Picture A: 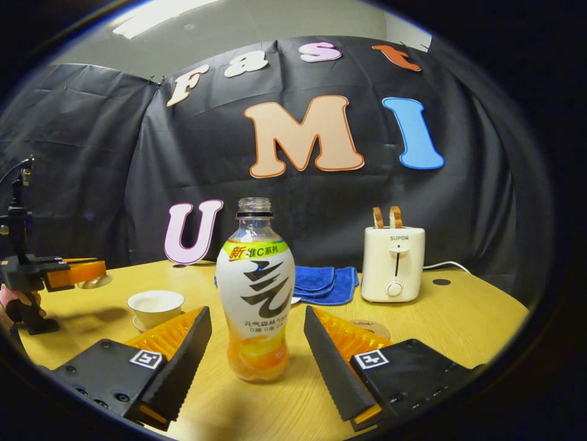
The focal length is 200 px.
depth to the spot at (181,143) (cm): 82.7
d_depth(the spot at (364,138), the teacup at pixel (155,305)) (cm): 41.1
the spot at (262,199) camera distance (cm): 16.9
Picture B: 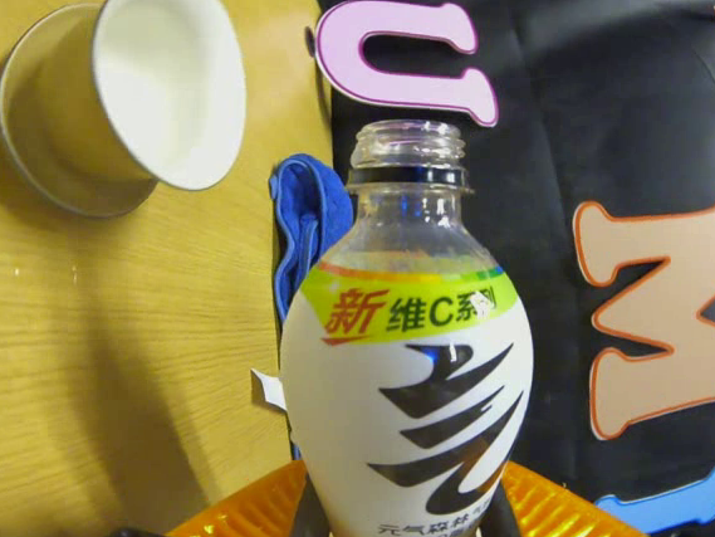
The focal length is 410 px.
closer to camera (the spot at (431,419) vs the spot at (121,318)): spot at (431,419)
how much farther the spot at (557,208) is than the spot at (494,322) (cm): 48.9
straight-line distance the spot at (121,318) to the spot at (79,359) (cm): 4.1
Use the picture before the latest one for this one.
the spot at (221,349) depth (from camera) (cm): 21.2
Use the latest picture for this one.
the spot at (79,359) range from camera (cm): 15.7
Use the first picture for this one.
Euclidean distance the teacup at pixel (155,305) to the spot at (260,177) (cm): 58.6
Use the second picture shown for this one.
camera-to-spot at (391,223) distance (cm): 9.2
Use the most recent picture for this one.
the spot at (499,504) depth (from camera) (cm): 9.2
